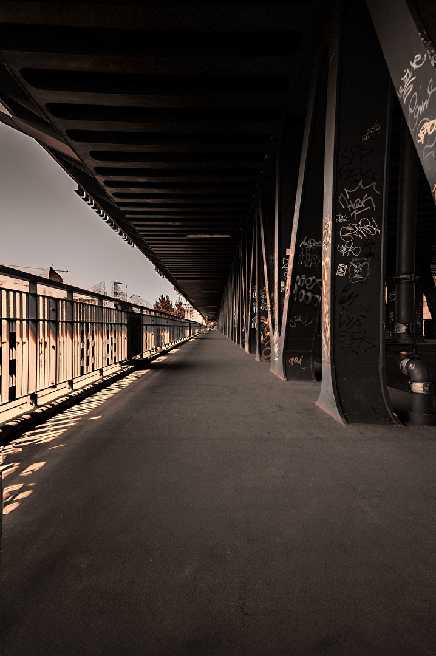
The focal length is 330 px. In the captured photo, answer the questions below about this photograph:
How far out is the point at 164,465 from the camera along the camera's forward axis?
2854 millimetres

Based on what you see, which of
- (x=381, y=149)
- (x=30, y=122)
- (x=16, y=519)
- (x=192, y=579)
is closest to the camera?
(x=192, y=579)

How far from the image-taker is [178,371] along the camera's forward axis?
891cm

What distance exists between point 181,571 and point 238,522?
51 cm

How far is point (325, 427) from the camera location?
3947 mm

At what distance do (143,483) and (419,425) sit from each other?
11.1 ft

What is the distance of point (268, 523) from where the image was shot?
199 cm

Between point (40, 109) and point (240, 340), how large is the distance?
1446cm

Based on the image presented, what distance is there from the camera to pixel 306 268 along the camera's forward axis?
6.95 metres

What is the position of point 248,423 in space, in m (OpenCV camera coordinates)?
(0.38, 1.21, 4.12)

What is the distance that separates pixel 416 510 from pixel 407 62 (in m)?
3.42

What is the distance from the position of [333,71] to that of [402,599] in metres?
5.42

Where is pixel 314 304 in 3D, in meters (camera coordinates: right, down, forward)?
(2.13, -0.51, 7.15)

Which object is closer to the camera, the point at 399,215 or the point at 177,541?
the point at 177,541

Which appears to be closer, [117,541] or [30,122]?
[117,541]

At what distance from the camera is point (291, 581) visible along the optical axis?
1550 mm

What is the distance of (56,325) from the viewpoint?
5074mm

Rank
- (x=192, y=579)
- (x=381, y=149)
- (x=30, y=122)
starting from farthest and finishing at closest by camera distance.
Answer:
(x=30, y=122)
(x=381, y=149)
(x=192, y=579)

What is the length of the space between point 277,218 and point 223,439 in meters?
6.01

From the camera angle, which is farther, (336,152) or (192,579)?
(336,152)

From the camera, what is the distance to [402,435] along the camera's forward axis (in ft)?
12.1

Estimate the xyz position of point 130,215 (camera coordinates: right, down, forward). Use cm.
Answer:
(-322, -414, 1203)

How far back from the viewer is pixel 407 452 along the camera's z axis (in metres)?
3.17
